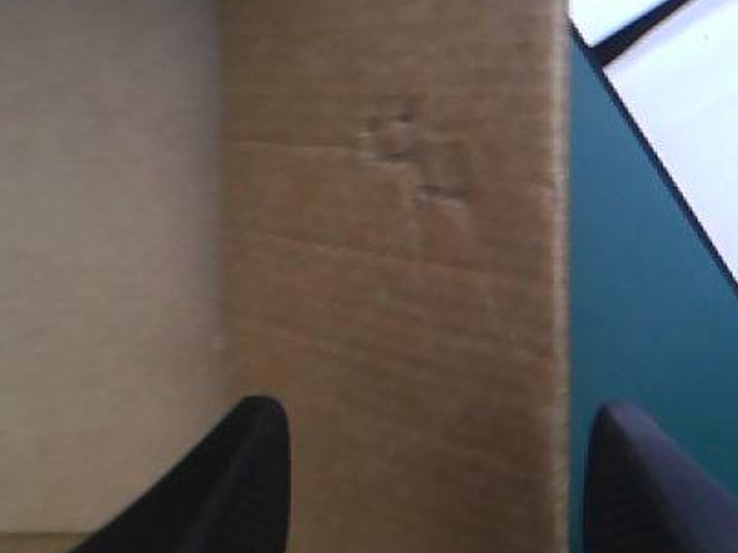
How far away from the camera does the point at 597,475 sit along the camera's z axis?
0.113 meters

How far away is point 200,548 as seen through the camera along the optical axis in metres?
0.085

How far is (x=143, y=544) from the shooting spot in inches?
3.35

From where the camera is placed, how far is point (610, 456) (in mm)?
107

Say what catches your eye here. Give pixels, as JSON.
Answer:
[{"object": "pale tray floor", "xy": [30, 196]}]

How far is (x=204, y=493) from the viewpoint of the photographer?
94mm

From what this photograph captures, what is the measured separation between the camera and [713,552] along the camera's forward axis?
0.271 feet

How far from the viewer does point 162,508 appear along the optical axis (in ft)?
0.301
